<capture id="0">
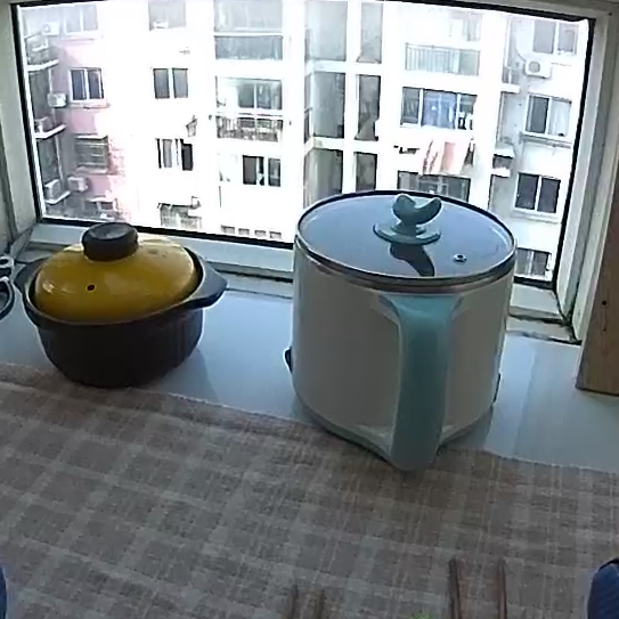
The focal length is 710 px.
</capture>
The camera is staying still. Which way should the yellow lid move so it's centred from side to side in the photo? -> Right.
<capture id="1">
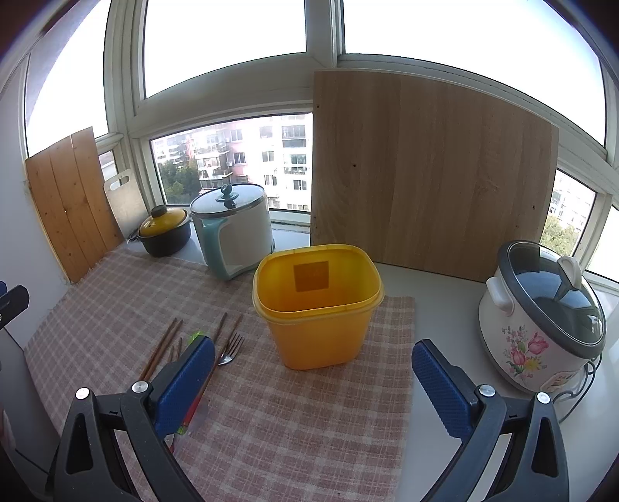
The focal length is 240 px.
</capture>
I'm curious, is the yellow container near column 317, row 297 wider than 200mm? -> No.
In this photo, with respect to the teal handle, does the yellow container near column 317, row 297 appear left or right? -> Right.
